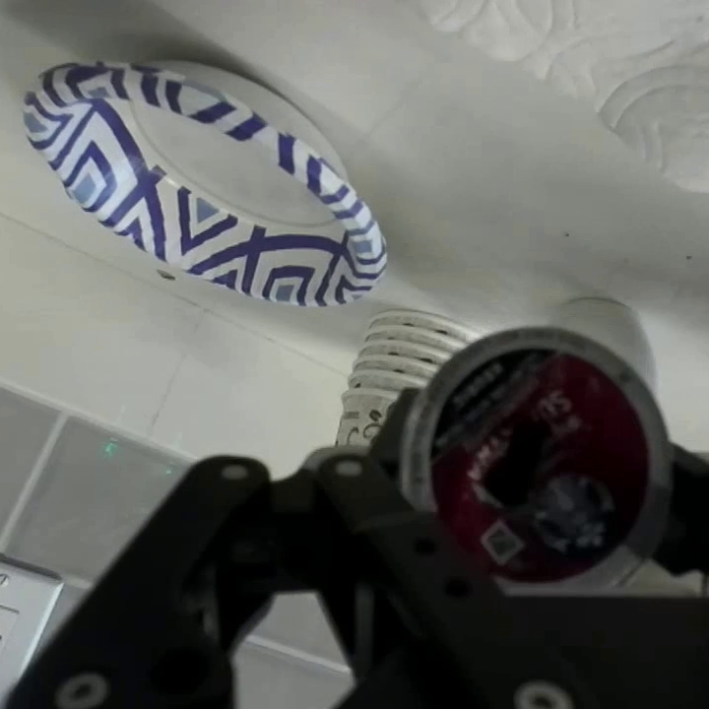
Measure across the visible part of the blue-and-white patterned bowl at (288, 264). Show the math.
True size ≈ 14.3 cm
Edges: (40, 82), (371, 287)
Apparent size = √((371 - 40)² + (287 - 82)²) = 389 px
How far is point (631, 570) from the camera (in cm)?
11.4
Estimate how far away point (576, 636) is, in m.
0.088
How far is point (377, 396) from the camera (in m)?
0.400
